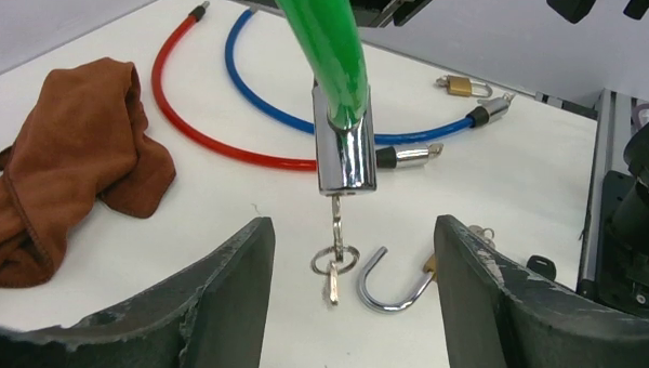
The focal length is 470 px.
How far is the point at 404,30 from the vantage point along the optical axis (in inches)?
29.96

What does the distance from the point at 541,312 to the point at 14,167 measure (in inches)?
19.51

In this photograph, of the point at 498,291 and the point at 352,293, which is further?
the point at 352,293

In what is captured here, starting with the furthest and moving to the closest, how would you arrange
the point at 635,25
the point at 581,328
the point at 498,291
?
the point at 635,25 → the point at 498,291 → the point at 581,328

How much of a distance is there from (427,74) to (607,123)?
256mm

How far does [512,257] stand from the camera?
0.443m

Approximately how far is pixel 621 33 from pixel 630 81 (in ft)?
0.254

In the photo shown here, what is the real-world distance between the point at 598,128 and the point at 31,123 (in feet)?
2.197

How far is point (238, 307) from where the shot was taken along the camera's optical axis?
0.105 m

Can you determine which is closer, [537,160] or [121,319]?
[121,319]

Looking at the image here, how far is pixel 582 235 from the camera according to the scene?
1.530ft

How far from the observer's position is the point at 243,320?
0.110m

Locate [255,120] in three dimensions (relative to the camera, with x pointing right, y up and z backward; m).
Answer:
(-0.081, 0.077, -0.569)

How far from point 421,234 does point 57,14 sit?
592mm

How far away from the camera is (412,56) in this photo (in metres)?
0.782

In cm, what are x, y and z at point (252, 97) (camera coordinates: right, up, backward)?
(-8.9, 10.8, -59.2)

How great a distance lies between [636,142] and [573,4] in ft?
0.726

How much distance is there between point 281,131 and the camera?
21.99 inches

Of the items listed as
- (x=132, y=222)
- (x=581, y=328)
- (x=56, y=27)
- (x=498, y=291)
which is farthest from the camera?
(x=56, y=27)

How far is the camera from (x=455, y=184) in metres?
0.509

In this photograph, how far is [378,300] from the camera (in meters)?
0.404

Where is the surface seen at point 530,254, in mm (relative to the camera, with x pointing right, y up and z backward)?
(202, -69, -445)

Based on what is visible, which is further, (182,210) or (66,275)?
(182,210)
